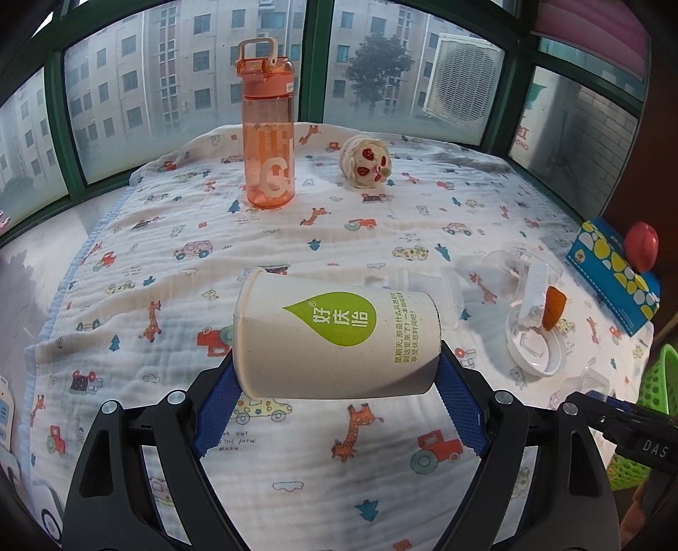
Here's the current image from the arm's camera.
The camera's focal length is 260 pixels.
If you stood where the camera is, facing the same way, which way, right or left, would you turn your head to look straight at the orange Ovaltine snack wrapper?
right

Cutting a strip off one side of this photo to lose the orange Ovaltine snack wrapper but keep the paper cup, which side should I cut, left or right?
right

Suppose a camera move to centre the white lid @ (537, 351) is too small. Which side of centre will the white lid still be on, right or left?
right

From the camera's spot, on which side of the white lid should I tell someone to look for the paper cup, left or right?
left

